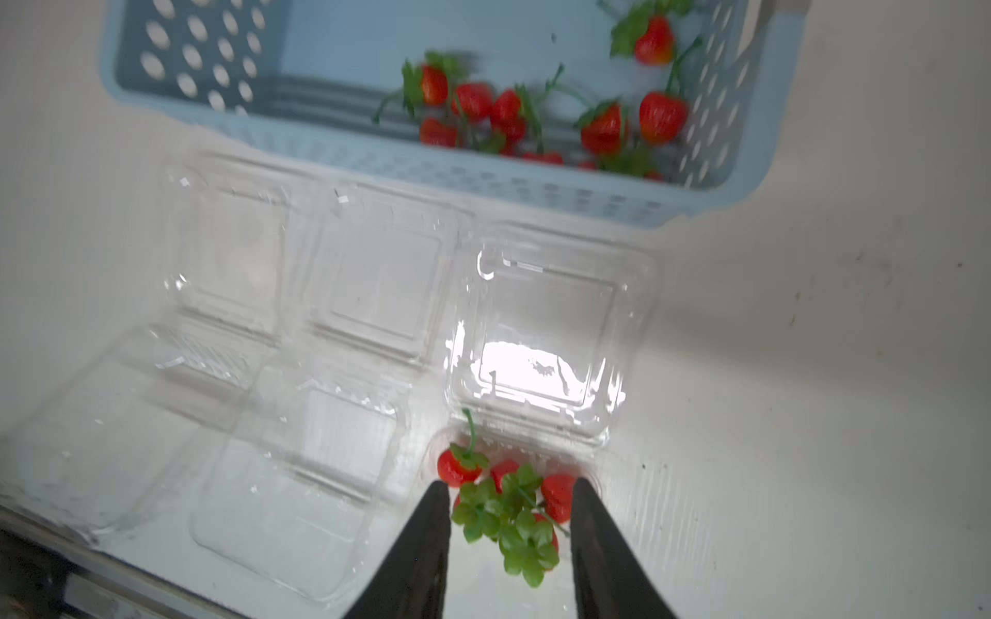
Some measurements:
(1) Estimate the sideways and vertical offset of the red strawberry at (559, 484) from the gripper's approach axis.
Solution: right: 35 millimeters, then down: 92 millimeters
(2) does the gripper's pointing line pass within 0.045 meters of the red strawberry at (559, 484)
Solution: nope
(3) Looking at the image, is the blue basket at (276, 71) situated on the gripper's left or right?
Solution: left
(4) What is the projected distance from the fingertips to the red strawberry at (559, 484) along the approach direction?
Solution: 77 millimeters
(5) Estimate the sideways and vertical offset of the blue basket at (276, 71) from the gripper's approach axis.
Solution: left: 159 millimeters, then up: 117 millimeters
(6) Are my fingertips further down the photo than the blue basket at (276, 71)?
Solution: yep
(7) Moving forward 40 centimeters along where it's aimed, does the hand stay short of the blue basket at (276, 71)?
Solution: nope
